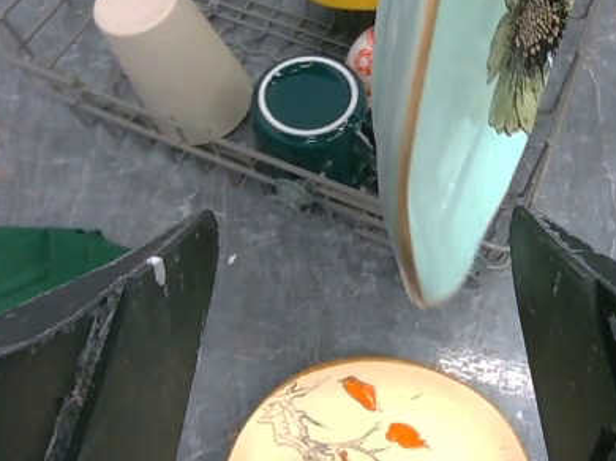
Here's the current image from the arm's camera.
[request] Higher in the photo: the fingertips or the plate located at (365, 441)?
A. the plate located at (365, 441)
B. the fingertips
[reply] B
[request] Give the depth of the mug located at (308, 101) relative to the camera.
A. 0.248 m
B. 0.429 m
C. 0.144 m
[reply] B
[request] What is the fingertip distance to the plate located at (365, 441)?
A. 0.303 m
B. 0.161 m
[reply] A
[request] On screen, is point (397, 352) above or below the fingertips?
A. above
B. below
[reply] B
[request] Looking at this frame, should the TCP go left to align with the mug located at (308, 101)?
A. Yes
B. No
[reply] A
